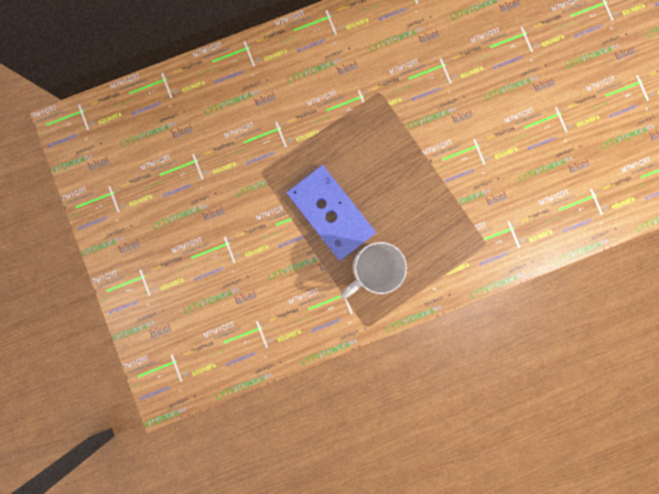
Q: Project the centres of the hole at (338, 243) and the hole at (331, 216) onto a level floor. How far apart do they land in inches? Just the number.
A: 2
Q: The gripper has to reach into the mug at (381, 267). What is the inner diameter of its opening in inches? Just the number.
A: 3
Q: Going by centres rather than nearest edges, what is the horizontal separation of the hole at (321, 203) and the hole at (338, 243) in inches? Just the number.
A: 3
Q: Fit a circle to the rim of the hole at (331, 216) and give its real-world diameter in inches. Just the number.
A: 1
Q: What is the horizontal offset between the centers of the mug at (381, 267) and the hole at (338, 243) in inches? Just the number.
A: 3
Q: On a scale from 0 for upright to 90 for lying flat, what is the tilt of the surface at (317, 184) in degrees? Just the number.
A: 90
